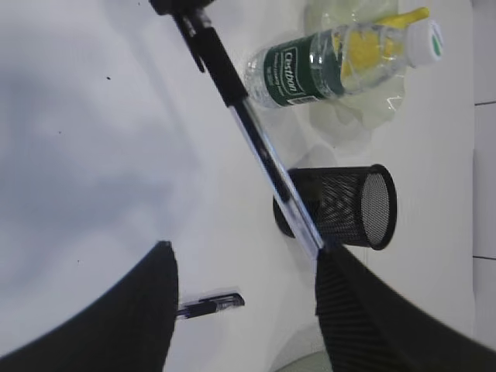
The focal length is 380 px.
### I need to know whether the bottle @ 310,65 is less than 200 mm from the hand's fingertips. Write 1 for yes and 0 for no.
0

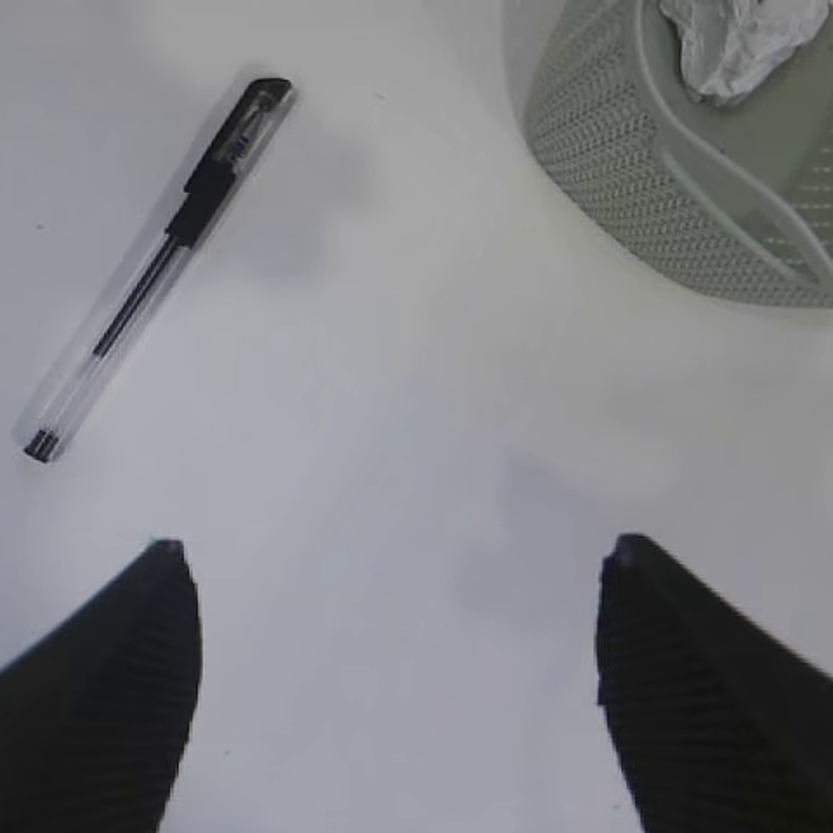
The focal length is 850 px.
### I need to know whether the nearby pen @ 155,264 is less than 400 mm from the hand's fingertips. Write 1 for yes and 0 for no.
1

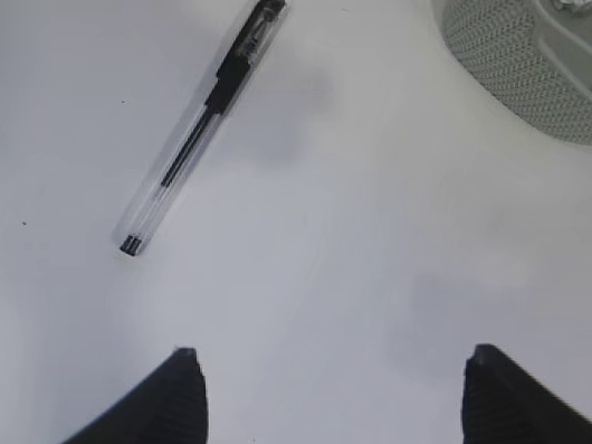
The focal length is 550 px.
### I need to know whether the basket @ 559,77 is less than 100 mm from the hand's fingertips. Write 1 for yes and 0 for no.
0

